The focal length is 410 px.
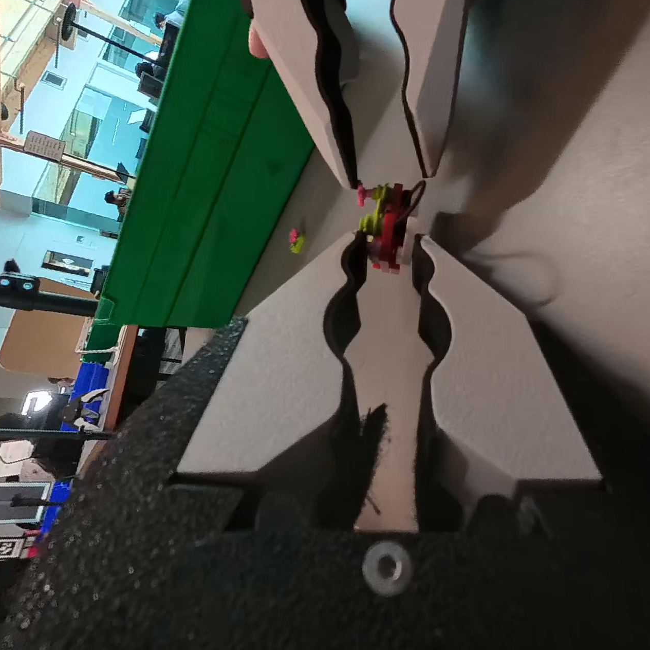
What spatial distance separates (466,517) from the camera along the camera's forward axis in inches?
4.45

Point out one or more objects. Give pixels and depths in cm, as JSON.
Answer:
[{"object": "pink flower", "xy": [361, 193], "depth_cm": 15.4}]

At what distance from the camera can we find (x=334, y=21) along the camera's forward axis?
147 millimetres

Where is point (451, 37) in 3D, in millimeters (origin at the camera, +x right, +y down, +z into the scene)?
(38, -88, 111)

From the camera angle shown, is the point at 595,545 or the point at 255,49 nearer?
the point at 595,545

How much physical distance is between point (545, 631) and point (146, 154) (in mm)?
304

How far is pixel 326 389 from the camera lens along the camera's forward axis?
8.0 centimetres

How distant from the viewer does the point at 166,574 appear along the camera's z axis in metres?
0.06

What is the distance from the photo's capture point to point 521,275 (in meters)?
0.12

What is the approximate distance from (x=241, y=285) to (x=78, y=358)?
158.7 cm

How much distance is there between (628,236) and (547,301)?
27 mm

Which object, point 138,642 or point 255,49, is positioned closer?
point 138,642

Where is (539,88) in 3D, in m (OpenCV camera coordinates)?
(0.073, -0.081, 0.123)

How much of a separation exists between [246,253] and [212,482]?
0.987ft

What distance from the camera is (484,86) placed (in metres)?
0.15

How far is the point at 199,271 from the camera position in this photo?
0.35 m

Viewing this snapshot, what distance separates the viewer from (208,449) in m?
0.07
